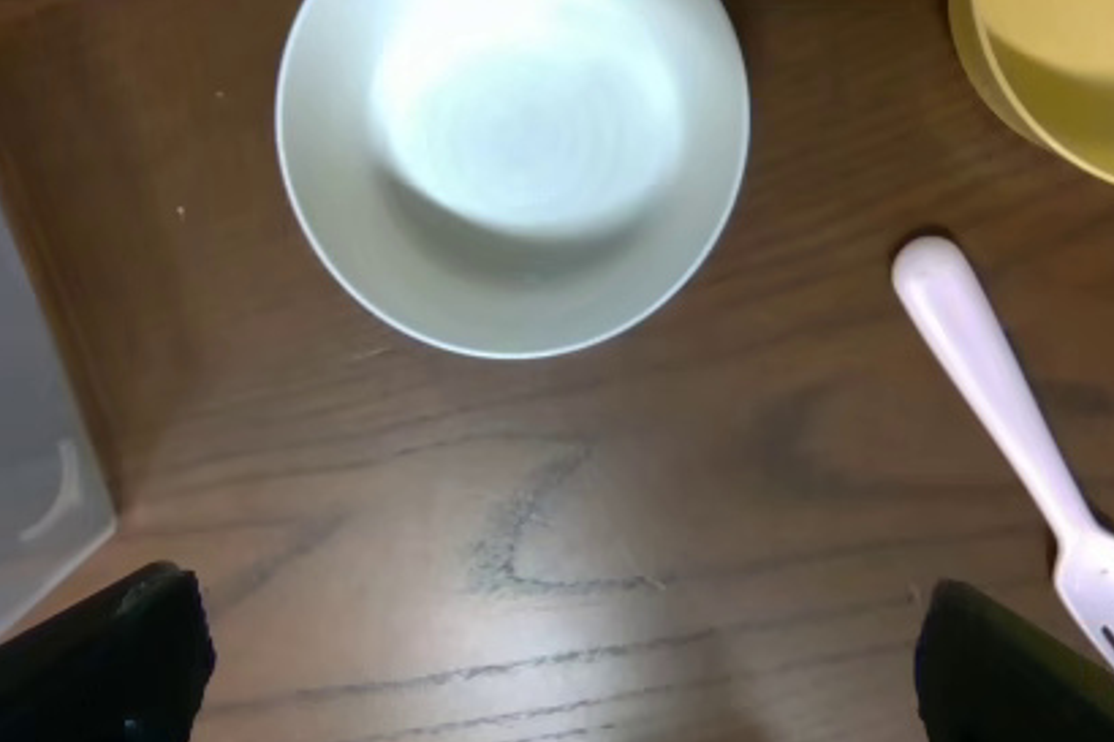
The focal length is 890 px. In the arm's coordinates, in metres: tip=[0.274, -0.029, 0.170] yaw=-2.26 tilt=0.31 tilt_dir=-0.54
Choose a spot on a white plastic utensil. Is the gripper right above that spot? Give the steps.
White plastic utensil: at (1096, 574)
Going straight down, the gripper lands at: (578, 363)
Gap right in the image ~ 0.162 m
Gap up in the image ~ -0.063 m
Image right, in the arm's axes = (cos(yaw), sin(yaw)) = (cos(-2.26), sin(-2.26)) = (-0.636, -0.772)
Image up, in the arm's axes = (-sin(yaw), cos(yaw)) = (0.772, -0.636)
Move = gap right * image right + gap up * image up = 0.162 * (-0.636, -0.772) + (-0.063) * (0.772, -0.636) = (-0.152, -0.085) m
New position = tip + move = (0.274, -0.029) + (-0.152, -0.085) = (0.122, -0.114) m
Distance to move = sqrt((-0.152)**2 + (-0.085)**2) = 0.174 m
Lined up (within 0.02 m)? 0.174 >= 0.02, so no
